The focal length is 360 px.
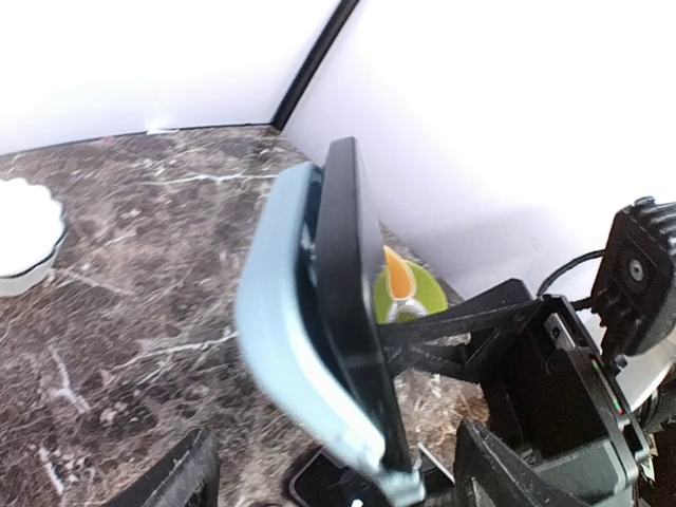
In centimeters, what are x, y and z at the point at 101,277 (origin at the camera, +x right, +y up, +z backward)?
(-23.5, -2.3, -32.5)

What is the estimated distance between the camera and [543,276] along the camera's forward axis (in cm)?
66.3

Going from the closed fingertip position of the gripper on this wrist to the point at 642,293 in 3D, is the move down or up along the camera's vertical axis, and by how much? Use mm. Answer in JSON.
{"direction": "up", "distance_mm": 42}

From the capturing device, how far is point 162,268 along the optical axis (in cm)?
37.6

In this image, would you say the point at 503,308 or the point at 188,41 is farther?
the point at 188,41

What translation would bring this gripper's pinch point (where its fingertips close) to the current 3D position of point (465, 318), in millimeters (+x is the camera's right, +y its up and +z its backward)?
(63, 24, -72)

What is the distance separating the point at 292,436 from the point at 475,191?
1.932 ft

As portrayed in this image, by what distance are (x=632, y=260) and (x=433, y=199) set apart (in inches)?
26.72

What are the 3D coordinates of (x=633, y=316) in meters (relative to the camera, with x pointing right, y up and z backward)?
(0.104, -0.021, -0.092)

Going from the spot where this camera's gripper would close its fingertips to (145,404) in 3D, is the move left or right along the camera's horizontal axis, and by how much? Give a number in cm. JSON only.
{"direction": "left", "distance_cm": 16.0}

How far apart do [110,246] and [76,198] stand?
0.091 m

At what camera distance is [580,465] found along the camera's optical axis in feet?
0.314

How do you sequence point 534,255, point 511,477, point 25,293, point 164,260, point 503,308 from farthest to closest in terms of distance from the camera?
point 534,255, point 164,260, point 25,293, point 503,308, point 511,477

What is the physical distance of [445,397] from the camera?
46.2cm

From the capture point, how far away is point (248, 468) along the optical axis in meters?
0.273

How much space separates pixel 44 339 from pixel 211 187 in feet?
1.109

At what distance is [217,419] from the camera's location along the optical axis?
0.960 ft

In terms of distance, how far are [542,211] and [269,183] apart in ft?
1.730

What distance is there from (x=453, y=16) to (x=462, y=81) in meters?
0.145

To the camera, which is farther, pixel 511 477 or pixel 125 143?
pixel 125 143

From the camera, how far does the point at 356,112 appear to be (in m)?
0.780

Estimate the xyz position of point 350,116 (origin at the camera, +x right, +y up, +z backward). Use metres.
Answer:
(0.048, 0.316, -0.790)

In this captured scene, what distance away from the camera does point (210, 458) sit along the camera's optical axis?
80 mm

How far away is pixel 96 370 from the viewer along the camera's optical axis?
10.24 inches

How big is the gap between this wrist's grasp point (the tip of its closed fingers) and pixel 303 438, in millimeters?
262

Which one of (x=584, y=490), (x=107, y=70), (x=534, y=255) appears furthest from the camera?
(x=534, y=255)
